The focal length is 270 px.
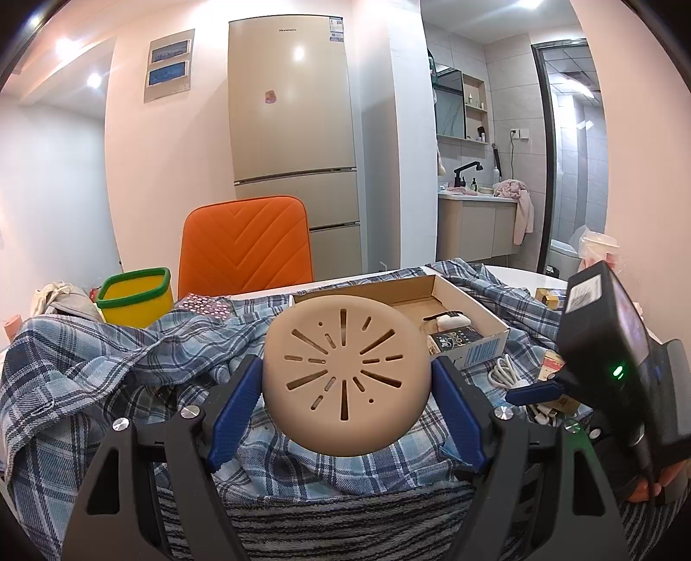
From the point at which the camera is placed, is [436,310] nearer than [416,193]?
Yes

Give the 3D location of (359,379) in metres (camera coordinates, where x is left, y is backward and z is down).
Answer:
(-0.007, -0.105, 0.038)

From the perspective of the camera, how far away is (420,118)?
113.1cm

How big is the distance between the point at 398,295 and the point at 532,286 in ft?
1.038

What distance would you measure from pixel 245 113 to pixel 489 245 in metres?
1.597

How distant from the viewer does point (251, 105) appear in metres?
0.839

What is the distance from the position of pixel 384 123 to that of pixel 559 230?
265.3 cm

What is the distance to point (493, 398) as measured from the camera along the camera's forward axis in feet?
0.733

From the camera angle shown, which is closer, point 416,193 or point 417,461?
point 417,461

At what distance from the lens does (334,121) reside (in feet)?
3.184

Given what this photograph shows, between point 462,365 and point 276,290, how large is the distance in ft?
1.246

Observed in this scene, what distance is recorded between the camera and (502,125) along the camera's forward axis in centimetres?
160.8

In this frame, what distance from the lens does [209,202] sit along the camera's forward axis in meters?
1.362

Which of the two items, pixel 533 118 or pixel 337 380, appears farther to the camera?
pixel 533 118

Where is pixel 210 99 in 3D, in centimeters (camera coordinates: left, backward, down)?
(78.6, -112.0, -110.8)

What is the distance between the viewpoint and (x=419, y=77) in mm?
1029

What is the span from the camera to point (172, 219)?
1.325 metres
